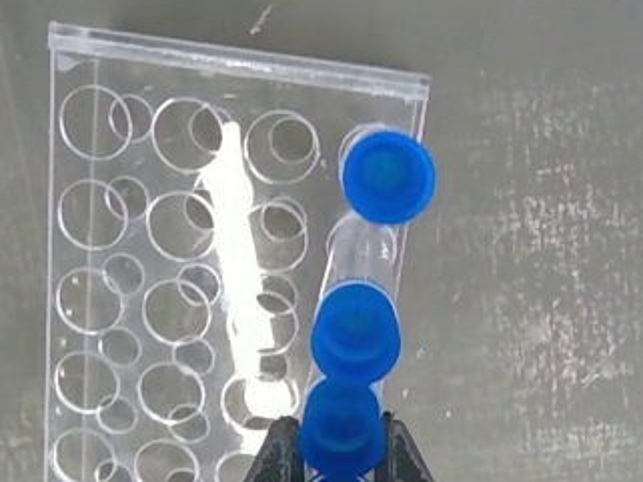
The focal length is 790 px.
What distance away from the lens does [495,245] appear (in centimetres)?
19.8

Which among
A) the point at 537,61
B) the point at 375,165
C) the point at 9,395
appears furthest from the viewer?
the point at 9,395

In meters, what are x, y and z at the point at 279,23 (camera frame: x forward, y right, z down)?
(0.191, -0.009, -0.051)

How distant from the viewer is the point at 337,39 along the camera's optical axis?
0.627 feet

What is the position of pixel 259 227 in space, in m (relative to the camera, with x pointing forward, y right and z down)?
(0.197, -0.015, -0.003)

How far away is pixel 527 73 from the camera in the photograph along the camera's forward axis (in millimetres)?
190

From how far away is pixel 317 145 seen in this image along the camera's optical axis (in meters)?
0.193

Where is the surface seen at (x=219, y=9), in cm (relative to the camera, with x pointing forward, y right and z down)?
(19.1, -2.3, -5.4)

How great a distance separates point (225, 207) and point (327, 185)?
0.026 m

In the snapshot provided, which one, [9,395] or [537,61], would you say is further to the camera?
[9,395]

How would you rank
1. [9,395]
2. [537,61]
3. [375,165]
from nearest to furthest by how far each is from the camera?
[375,165], [537,61], [9,395]

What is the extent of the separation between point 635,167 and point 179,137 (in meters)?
0.112

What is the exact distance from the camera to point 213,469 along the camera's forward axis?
0.208m

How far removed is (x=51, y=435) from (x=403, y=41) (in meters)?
0.139

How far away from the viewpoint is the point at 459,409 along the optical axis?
8.15 inches

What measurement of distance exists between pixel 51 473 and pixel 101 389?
31 mm

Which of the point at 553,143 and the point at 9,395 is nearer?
the point at 553,143

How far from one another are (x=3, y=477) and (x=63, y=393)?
3.2 cm

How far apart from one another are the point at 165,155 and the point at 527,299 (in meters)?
0.098

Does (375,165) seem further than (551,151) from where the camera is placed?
No

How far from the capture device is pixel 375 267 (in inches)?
7.82

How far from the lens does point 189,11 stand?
192mm

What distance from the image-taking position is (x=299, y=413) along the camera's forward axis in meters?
0.204
